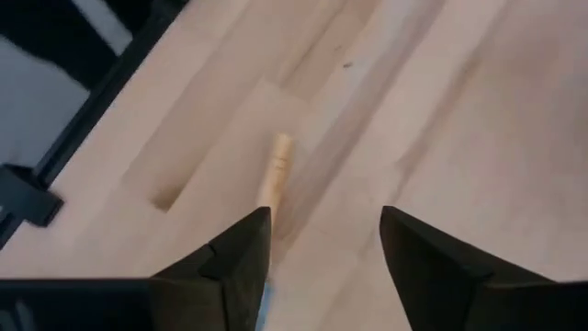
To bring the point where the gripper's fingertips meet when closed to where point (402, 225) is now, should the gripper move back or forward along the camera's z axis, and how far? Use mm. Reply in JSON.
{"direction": "back", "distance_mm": 23}

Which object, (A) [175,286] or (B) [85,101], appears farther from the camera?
(B) [85,101]

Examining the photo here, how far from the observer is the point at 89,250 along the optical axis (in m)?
0.23

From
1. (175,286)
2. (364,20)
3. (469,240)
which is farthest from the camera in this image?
(364,20)

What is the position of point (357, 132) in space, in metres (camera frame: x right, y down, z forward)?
(0.050, -0.027, 0.234)

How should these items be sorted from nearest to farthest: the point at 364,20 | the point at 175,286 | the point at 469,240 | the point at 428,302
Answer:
the point at 175,286 < the point at 428,302 < the point at 469,240 < the point at 364,20

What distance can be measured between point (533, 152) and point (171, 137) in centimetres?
28.6

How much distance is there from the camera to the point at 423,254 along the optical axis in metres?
0.07

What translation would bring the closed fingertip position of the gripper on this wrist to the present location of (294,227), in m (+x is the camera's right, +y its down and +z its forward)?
(-0.011, 0.028, 0.118)

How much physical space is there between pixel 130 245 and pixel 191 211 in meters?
0.05

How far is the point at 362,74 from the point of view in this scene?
0.24 m

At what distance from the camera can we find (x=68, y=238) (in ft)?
0.76

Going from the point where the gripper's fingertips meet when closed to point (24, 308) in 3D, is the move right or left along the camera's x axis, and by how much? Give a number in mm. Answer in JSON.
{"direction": "left", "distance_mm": 43}

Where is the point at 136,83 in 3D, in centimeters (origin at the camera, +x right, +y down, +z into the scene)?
(-13.3, -7.0, 24.6)

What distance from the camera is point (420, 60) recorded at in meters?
0.24

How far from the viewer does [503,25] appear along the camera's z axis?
9.49 inches

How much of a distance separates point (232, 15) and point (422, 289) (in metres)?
0.25

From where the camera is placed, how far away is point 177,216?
0.760 feet

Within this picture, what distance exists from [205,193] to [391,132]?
15.5cm

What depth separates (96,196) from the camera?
0.774ft

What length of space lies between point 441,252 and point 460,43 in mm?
234

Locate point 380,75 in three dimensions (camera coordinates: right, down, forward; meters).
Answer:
(0.070, -0.074, 0.240)

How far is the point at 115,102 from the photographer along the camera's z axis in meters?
0.24

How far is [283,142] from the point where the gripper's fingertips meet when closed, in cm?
13.0

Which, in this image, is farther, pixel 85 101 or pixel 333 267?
pixel 85 101

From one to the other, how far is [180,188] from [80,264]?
0.10m

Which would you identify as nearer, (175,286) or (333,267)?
(175,286)
